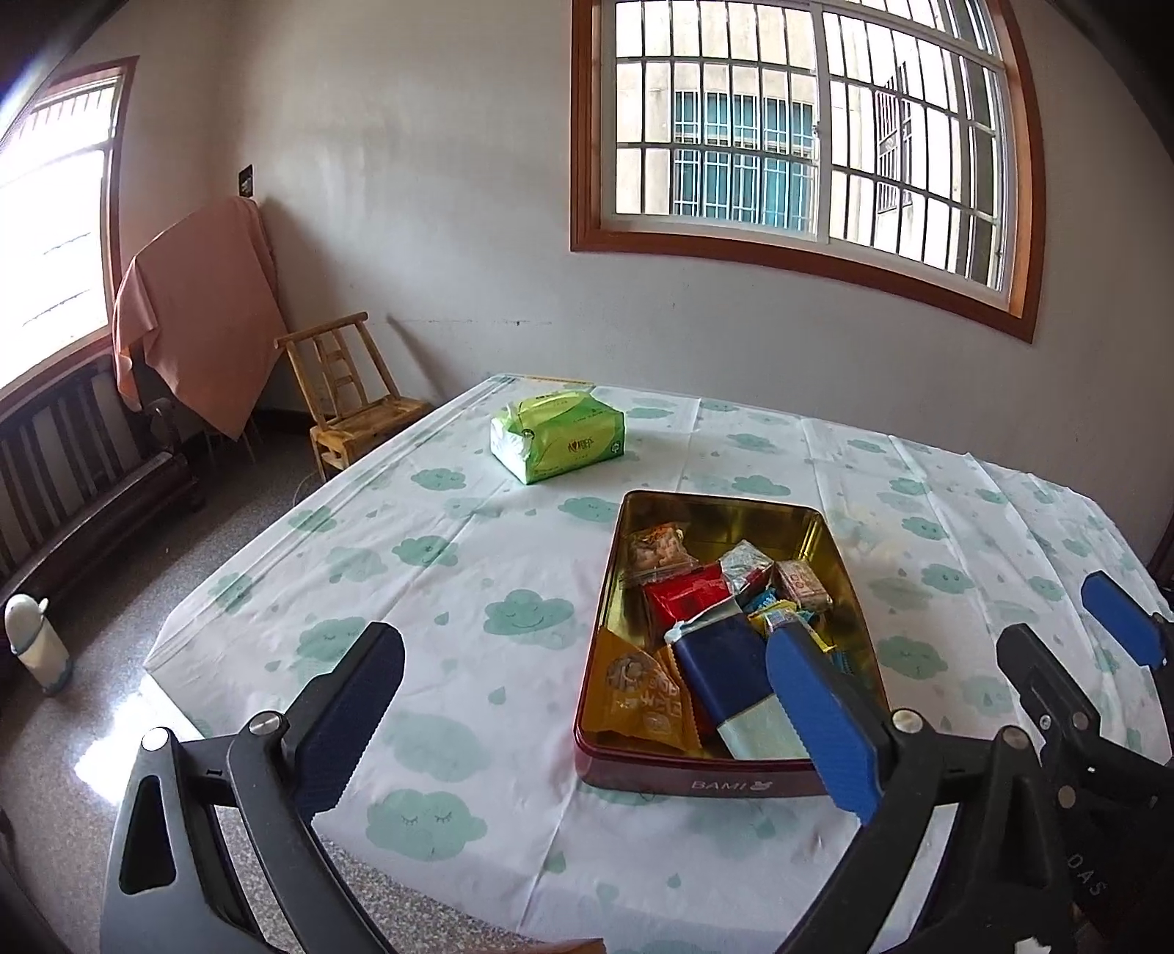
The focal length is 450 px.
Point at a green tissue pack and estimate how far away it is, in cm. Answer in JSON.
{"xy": [558, 437], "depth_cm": 48.2}
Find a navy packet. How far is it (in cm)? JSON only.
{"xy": [723, 665], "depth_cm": 24.3}
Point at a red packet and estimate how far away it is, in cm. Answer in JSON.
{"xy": [687, 593], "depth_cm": 29.6}
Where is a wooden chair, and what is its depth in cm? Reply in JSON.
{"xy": [345, 412], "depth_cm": 150.9}
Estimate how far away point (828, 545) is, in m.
0.325
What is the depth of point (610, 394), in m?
0.727
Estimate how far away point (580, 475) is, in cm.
50.1
